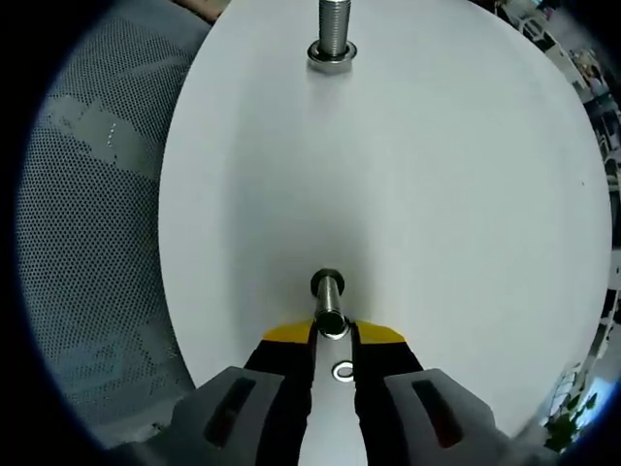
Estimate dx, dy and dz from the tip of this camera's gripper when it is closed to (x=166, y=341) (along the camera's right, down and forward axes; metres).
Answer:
(-0.160, 0.047, 0.003)

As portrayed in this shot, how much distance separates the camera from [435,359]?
4.98 inches

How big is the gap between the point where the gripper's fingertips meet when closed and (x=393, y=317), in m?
0.04

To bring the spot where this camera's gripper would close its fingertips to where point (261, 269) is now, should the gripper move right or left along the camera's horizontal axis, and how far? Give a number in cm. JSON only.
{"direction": "left", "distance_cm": 5.2}

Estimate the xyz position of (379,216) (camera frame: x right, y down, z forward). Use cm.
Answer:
(3.5, -1.0, 12.7)

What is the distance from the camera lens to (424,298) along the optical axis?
0.13 metres

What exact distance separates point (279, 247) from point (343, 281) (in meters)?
0.04

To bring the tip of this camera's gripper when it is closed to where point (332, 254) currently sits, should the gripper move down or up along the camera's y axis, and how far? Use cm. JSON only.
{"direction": "up", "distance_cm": 4.2}

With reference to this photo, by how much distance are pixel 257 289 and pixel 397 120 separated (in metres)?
0.15

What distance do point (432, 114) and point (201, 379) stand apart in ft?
0.99

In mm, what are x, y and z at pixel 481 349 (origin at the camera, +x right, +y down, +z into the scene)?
(148, 110, 127)

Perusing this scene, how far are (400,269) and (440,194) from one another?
60mm

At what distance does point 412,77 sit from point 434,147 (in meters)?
0.07

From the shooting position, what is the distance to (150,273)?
0.13 meters

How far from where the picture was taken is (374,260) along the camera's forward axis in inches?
4.99

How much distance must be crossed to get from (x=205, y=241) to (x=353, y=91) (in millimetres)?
154

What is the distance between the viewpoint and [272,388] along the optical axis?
0.161 feet

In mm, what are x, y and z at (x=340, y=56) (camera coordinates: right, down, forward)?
(12, -129, 109)

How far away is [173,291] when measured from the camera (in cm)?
12.6

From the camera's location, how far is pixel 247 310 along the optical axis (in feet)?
0.41

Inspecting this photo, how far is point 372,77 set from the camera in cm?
12.8

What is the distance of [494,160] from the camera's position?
0.419ft
